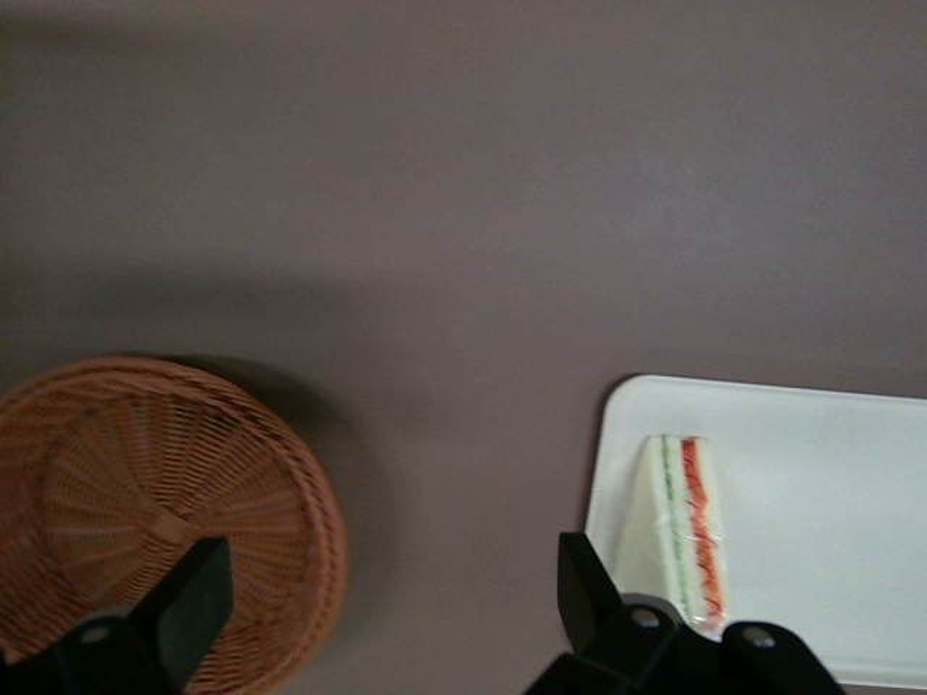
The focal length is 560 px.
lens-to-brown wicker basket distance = 437 millimeters
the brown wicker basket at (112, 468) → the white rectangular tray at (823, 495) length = 577 millimeters
